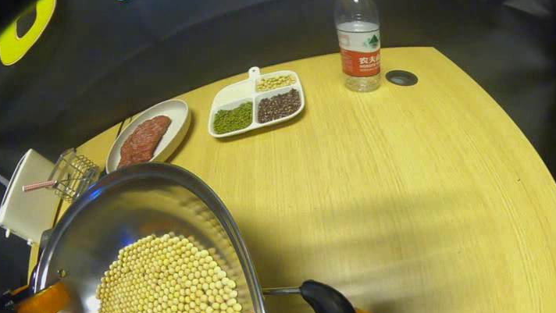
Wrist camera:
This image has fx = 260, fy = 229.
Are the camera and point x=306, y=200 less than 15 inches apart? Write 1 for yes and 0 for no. 1
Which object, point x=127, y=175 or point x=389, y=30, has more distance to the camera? point x=389, y=30
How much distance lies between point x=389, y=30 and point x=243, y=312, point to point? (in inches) 22.7
